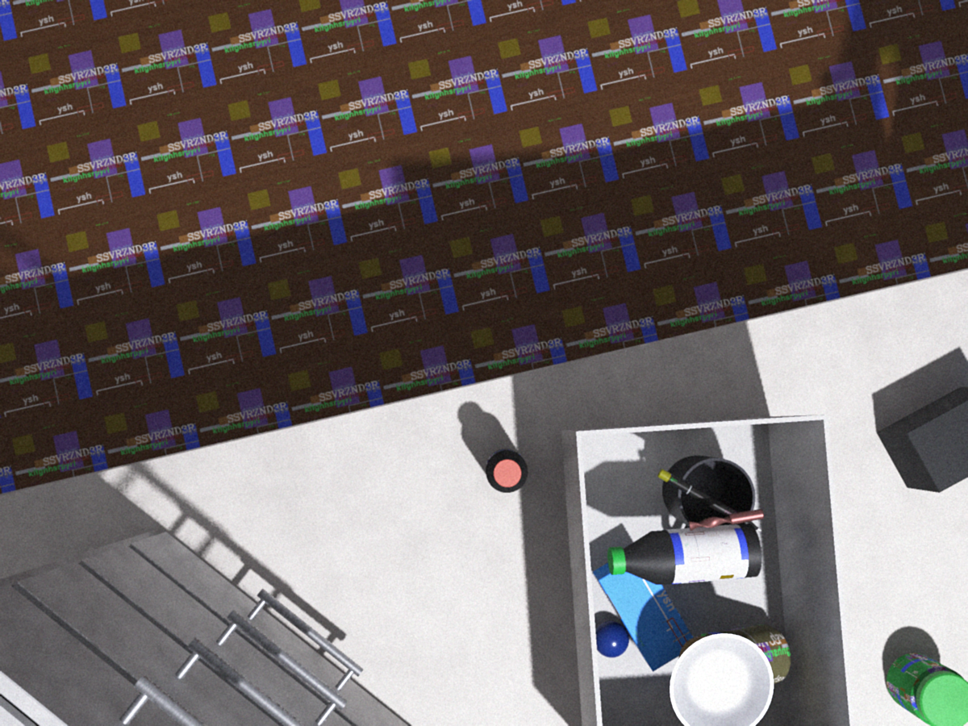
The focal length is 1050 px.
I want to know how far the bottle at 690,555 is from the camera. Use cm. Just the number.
112
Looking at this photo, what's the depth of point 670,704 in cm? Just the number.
128
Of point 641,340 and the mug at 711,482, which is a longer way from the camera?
point 641,340
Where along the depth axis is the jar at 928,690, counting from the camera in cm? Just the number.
118
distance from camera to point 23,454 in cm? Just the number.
202
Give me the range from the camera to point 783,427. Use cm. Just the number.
123
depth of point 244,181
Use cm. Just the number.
205
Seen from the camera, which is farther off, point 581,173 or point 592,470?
point 581,173
